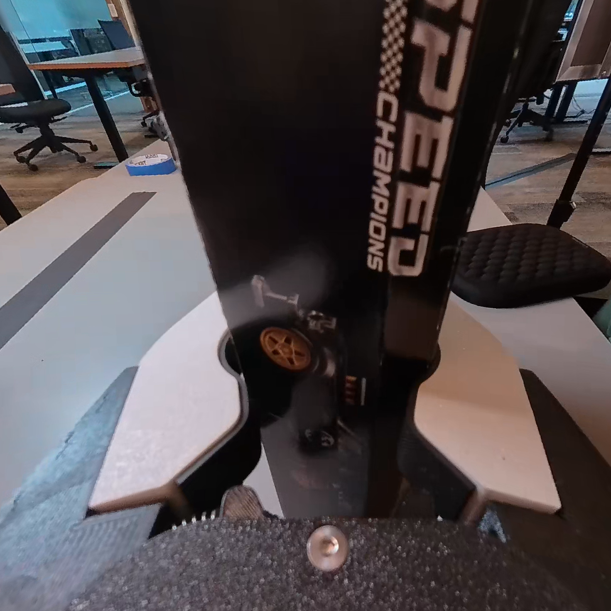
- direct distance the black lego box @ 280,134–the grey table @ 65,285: 462 millimetres
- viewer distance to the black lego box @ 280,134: 53 millimetres
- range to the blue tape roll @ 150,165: 725 millimetres
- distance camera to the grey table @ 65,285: 425 millimetres
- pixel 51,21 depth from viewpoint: 5179 millimetres
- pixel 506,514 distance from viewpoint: 53 millimetres
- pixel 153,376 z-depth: 87 millimetres
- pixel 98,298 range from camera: 397 millimetres
